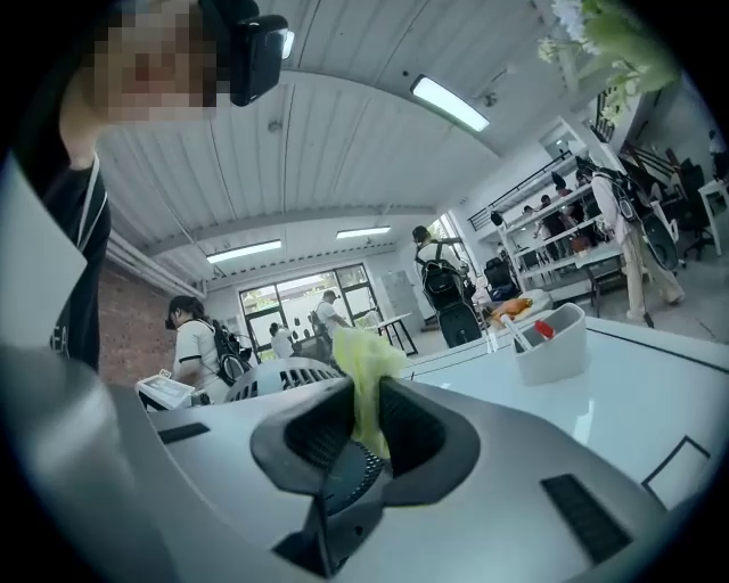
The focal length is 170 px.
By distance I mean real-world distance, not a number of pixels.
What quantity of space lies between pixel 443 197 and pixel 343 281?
129.24 inches

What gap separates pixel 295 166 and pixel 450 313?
237.0 cm

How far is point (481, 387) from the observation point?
0.886ft

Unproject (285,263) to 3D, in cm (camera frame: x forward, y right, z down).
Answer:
(403.4, -211.8, -71.3)

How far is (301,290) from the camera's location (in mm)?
4269

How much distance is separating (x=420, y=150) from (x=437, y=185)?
1.12 m

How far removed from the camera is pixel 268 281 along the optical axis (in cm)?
393.9

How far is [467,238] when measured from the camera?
6667 millimetres

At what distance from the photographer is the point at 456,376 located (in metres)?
0.36

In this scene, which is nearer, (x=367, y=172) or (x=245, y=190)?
(x=245, y=190)

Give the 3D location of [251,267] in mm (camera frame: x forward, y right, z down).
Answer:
(3536, -2773, -584)

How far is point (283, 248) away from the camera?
3.40m

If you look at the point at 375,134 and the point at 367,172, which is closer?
the point at 375,134

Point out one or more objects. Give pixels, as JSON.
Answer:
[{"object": "cloth", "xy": [361, 362]}]

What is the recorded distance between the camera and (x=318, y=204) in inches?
100.28

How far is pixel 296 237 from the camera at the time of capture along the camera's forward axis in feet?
10.55

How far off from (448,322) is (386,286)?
120.31 inches
